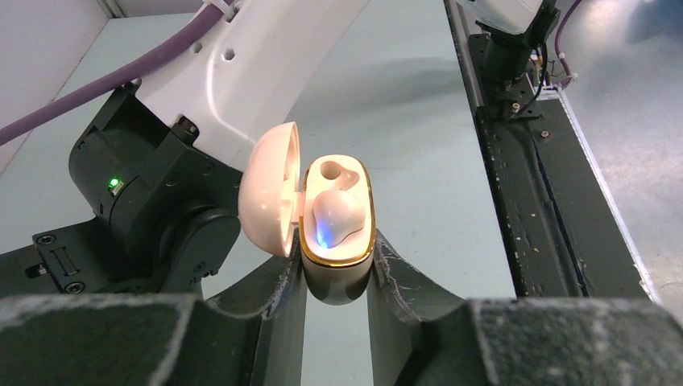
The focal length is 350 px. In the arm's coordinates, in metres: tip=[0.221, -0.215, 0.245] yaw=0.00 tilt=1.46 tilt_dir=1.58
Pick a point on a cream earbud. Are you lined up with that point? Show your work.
Cream earbud: at (337, 208)
Spot straight below the gripper: (340, 237)
Gap right in the picture ≈ 0.005 m
Gap up in the picture ≈ -0.016 m (measured parallel to the ground, though from here the point appears above the landing spot)
Picture right, in the arm's axes = (cos(yaw), sin(yaw)) = (cos(0.00), sin(0.00)) = (1.000, 0.000)
Picture up, in the arm's axes = (-sin(yaw), cos(yaw)) = (0.000, 1.000)
Move = gap right × picture right + gap up × picture up = 0.005 × (1.000, 0.000) + (-0.016) × (0.000, 1.000) = (0.005, -0.016) m
Target = tip + move = (0.221, -0.215) + (0.005, -0.016) = (0.226, -0.231) m
Length of the move = √(0.005² + (-0.016)²) = 0.017 m
Lined up (within 0.02 m)? 0.017 < 0.02, so yes
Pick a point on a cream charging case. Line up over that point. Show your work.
Cream charging case: at (276, 207)
Spot straight below the gripper: (340, 237)
Gap right in the picture ≈ -0.010 m
Gap up in the picture ≈ -0.020 m (measured parallel to the ground, though from here the point appears above the landing spot)
Picture right, in the arm's axes = (cos(yaw), sin(yaw)) = (cos(0.00), sin(0.00)) = (1.000, 0.000)
Picture up, in the arm's axes = (-sin(yaw), cos(yaw)) = (0.000, 1.000)
Move = gap right × picture right + gap up × picture up = -0.010 × (1.000, 0.000) + (-0.020) × (0.000, 1.000) = (-0.010, -0.020) m
Target = tip + move = (0.221, -0.215) + (-0.010, -0.020) = (0.211, -0.235) m
Length of the move = √((-0.010)² + (-0.020)²) = 0.022 m
Lined up already (within 0.02 m)? 0.022 ≥ 0.02, so no
